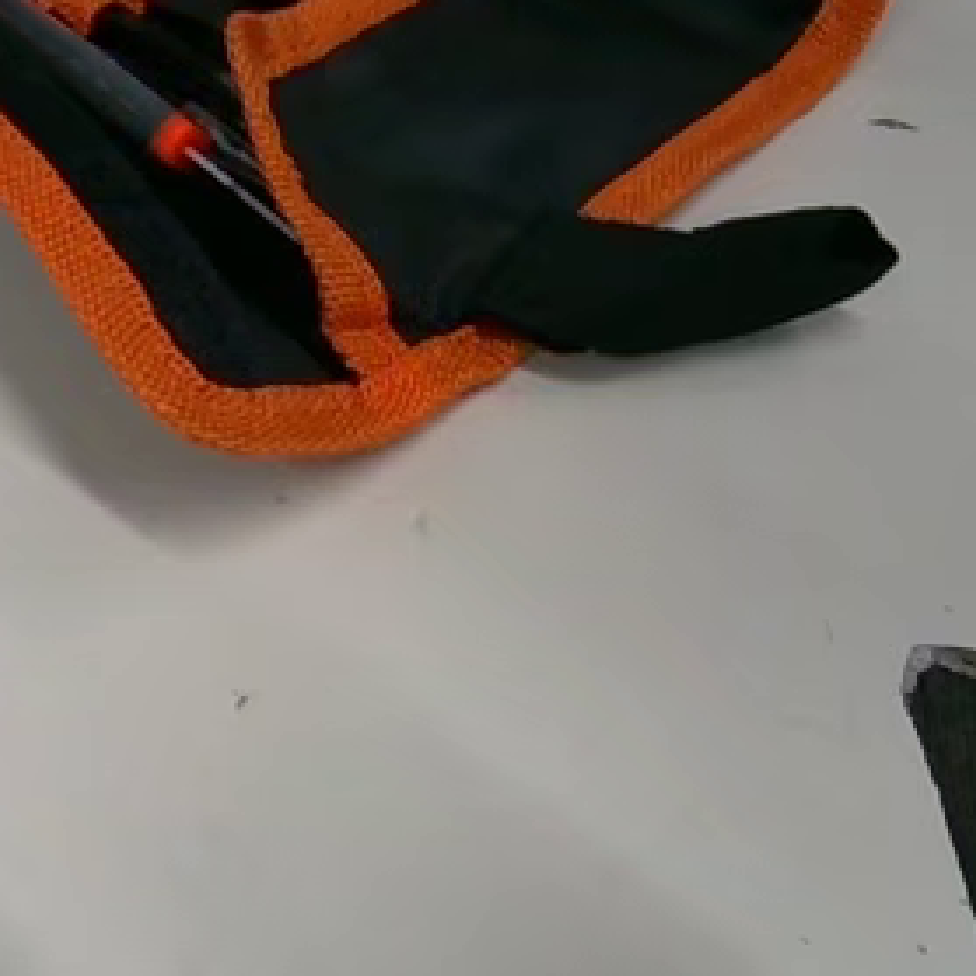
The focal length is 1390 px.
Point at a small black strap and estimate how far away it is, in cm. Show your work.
Position in the image: (620, 288)
Endpoints: (469, 288), (878, 277)
Apparent size = √((878 - 469)² + (288 - 277)²) = 409 px
Physical size ≈ 5.6 cm
Distance = focal length × physical size / apparent size = 1390 × 5.6 / 409 = 19.0 cm
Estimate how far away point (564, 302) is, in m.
0.187
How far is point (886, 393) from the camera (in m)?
0.185
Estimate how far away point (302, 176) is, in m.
0.197
